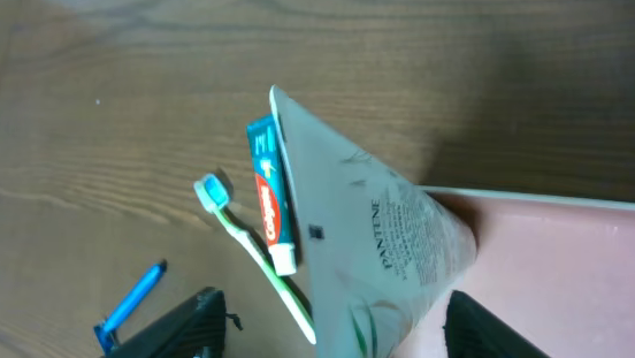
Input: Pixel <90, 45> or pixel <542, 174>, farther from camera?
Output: Pixel <90, 45> is farther.
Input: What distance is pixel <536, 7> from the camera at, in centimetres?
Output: Looks like 26.6 cm.
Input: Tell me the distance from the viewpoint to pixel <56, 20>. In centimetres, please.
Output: Estimated at 58.3 cm.
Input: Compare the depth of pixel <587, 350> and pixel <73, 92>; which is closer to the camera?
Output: pixel <587, 350>
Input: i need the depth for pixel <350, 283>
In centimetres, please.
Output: The depth is 7.4 cm.
